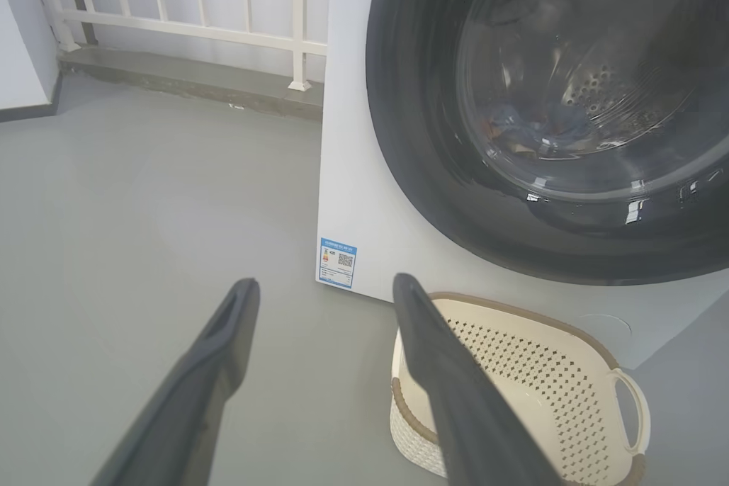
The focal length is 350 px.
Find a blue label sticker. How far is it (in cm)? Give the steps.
Position in the image: (338, 263)
Endpoints: (318, 260), (354, 266)
Apparent span = √((354 - 318)² + (266 - 260)²) = 36 px
Real span ≈ 6.7 cm
Distance = focal length · real span / apparent span = 350 · 6.7 / 36 = 65.1 cm
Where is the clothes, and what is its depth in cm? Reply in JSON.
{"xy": [535, 128], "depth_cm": 44.1}
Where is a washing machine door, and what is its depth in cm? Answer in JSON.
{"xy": [421, 152], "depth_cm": 41.9}
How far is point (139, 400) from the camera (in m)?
0.51
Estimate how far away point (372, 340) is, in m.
0.61
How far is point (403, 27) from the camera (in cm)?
34.6
